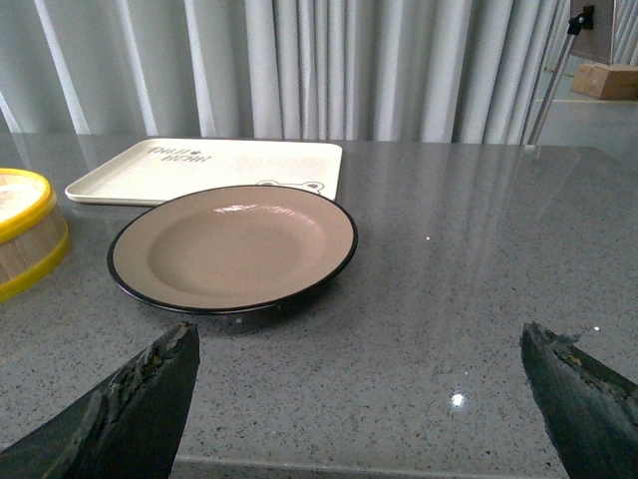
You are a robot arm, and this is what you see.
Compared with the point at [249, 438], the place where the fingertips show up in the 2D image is higher.
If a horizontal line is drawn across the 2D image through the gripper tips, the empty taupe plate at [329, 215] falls above it.
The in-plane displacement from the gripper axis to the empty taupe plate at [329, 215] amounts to 0.1cm right and 11.2cm down.
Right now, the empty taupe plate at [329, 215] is 32.1cm from the gripper tips.
